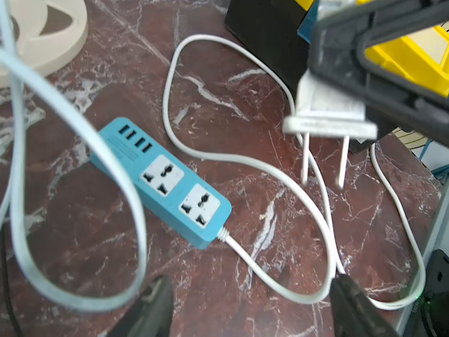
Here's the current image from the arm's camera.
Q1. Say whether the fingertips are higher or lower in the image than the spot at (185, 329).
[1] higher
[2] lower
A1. [1] higher

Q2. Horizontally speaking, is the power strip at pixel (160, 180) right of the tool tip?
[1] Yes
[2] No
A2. [2] No

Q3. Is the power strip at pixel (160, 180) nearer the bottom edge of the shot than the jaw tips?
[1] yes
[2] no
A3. [2] no

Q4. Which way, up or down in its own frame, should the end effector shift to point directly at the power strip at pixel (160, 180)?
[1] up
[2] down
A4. [2] down

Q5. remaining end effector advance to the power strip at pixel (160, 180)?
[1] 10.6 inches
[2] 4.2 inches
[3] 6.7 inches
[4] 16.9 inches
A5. [3] 6.7 inches

